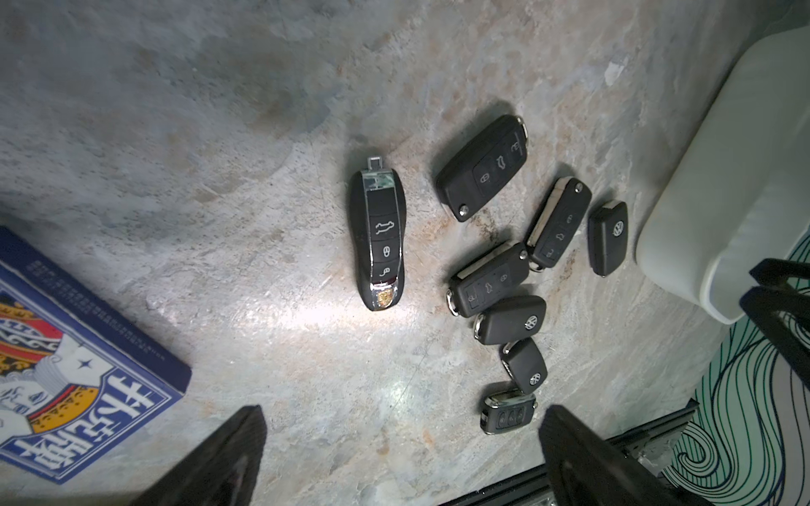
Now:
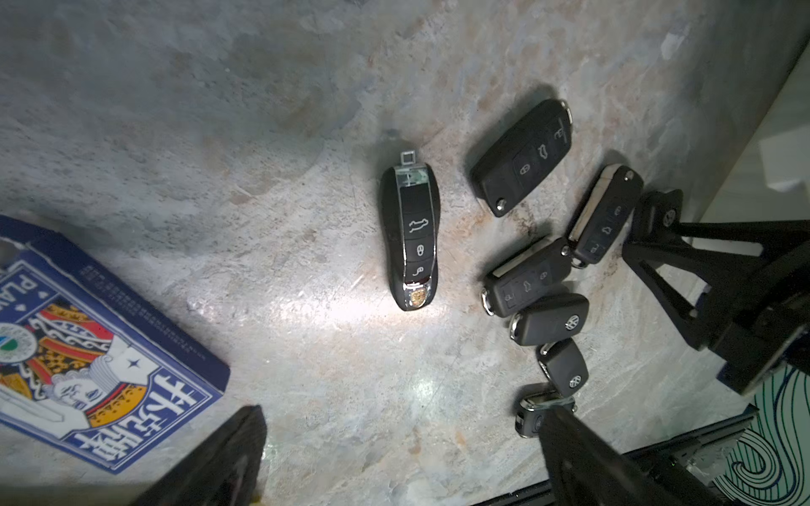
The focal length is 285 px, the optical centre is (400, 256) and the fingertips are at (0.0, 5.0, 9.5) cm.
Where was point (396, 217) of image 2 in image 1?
[363, 219]
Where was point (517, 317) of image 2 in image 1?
[481, 318]
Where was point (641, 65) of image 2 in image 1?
[587, 88]
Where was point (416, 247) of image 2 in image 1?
[382, 248]
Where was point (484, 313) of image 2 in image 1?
[449, 313]
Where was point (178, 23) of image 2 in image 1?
[143, 20]
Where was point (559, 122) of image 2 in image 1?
[515, 136]
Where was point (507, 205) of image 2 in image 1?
[469, 211]
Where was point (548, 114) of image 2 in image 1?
[505, 128]
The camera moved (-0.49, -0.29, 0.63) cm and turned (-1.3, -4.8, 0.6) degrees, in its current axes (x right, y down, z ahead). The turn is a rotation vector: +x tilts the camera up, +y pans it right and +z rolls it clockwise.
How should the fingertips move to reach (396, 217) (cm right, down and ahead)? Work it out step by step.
In image 1: (363, 219)
Lens distortion: small
Without the rotation = (363, 219) rotated by (1.3, 4.8, -0.6) degrees = (387, 213)
Shift in x = 387 - 396 = -9 px, too small to triangulate
Estimated depth ≈ 13.8 cm
Right of the camera = (x - centre x) · depth / focal length = (396 - 400) · 13.8 / 285 = -0.2 cm
Down from the camera = (y - centre y) · depth / focal length = (217 - 256) · 13.8 / 285 = -1.9 cm
From the fingertips = (right, down, depth) - fingertips = (-0.2, -1.9, 13.8) - (0.0, 5.0, 9.5) = (-0.2, -6.9, 4.3) cm
Would closing now pinch that exact spot? no
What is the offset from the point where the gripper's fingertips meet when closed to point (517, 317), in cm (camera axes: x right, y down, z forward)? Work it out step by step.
In image 1: (481, 318)
Lens distortion: small
Without the rotation = (481, 318) rotated by (1.3, 4.8, -0.6) degrees = (508, 312)
Shift in x = 508 - 517 = -9 px, too small to triangulate
Estimated depth ≈ 20.2 cm
Right of the camera ≈ 8.4 cm
Down from the camera ≈ 4.1 cm
From the fingertips = (right, down, depth) - fingertips = (8.4, 4.1, 20.2) - (0.0, 5.0, 9.5) = (8.4, -0.9, 10.7) cm
Would closing now pinch that exact spot? no
